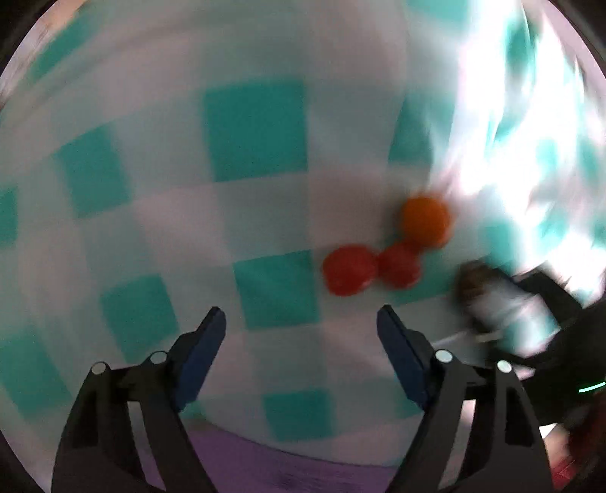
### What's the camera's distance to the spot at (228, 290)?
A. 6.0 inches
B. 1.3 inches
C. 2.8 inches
A.

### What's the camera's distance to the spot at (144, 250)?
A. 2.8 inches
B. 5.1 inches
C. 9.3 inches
B.

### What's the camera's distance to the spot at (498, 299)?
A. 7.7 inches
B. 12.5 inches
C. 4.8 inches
C.

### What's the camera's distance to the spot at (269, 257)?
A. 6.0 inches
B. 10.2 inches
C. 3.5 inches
A.

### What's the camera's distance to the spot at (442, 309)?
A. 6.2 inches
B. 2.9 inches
A.

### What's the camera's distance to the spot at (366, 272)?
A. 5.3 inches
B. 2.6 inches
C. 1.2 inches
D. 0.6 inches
A.

